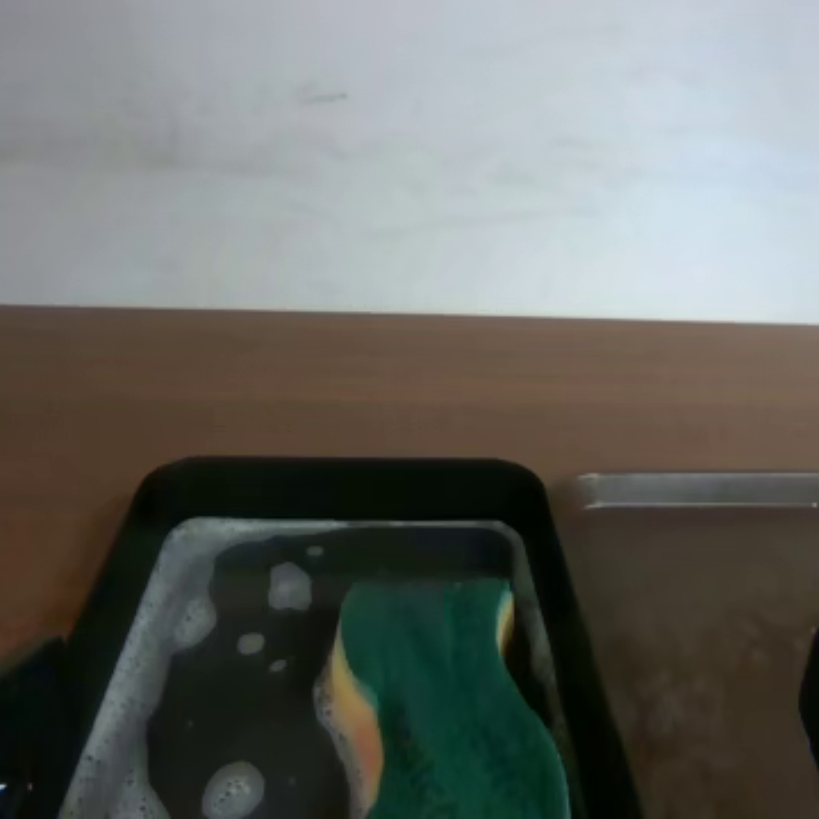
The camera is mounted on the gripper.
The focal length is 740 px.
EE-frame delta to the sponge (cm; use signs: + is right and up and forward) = (0.1, -12.6, 9.6)
